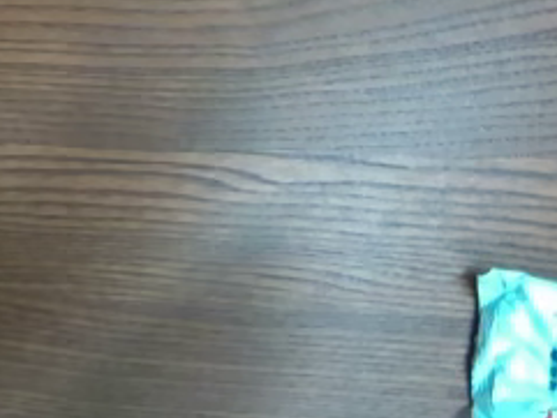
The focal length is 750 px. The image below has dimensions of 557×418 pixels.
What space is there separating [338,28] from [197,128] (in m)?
0.082

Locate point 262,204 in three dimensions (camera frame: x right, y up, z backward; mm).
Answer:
(-9, 2, -357)

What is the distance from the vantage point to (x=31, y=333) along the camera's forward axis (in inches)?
13.68

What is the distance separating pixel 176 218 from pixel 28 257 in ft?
0.241

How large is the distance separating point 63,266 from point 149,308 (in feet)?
0.148

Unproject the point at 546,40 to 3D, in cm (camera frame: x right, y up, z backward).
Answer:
(12.2, 7.9, -36.9)

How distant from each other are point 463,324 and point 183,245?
0.432 ft

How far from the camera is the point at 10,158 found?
13.67 inches

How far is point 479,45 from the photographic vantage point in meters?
0.366

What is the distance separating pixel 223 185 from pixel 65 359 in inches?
4.35

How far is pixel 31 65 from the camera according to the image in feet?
1.143

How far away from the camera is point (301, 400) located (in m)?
0.358

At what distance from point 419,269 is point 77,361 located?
0.164 metres

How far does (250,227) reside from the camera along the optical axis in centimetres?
35.6

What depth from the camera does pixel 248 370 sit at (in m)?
0.356

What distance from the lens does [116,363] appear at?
0.351 metres

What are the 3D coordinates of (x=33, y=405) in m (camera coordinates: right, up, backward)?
(-0.116, -0.093, -0.347)

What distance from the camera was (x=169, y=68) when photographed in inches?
13.94
